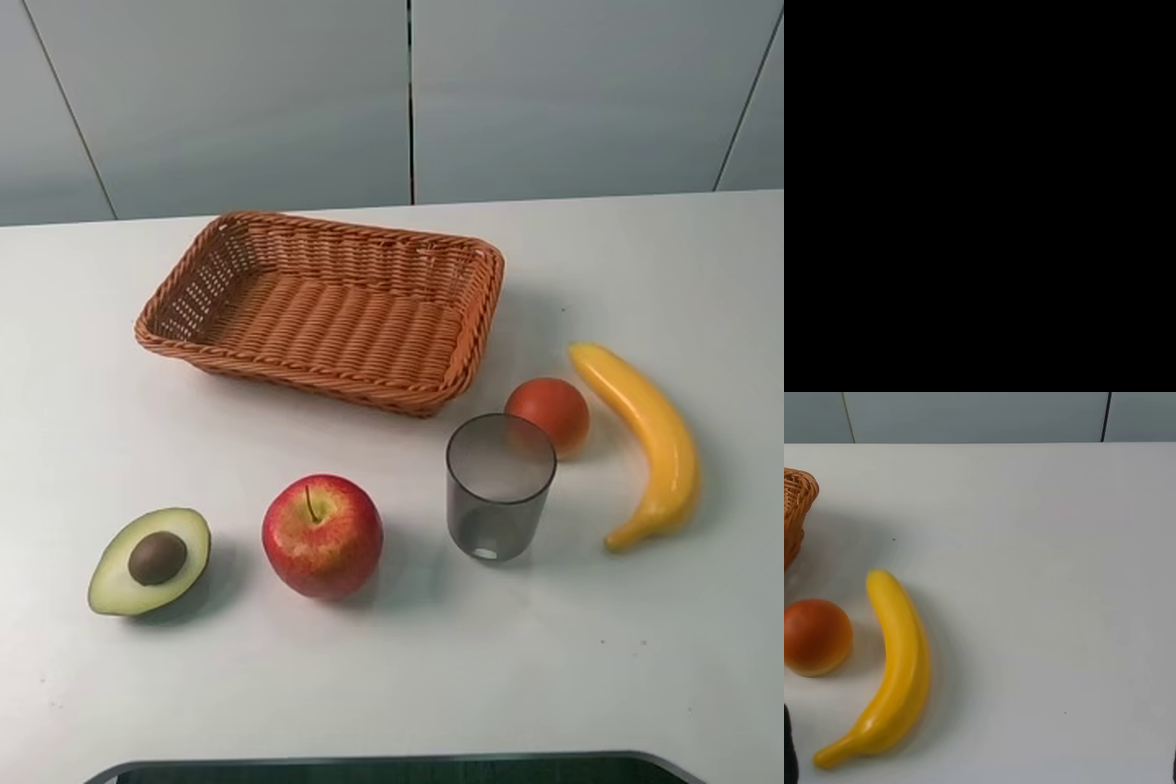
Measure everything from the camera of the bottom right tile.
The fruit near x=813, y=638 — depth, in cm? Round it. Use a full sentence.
The camera is separated from the fruit near x=813, y=638 by 40 cm.

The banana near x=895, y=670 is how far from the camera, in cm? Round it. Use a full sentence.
From where the picture was taken, the banana near x=895, y=670 is about 38 cm away.

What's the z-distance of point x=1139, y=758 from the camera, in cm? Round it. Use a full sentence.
The range from the camera to point x=1139, y=758 is 37 cm.

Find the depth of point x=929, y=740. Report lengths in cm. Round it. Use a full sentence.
Point x=929, y=740 has a depth from the camera of 39 cm.

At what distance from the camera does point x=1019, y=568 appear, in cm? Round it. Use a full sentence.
From where the picture was taken, point x=1019, y=568 is about 51 cm away.

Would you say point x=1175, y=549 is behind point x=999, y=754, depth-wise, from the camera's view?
yes

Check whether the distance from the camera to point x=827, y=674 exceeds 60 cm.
no

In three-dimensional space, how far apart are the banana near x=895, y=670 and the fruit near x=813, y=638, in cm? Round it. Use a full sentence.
As the crow flies, the banana near x=895, y=670 to the fruit near x=813, y=638 is 7 cm.

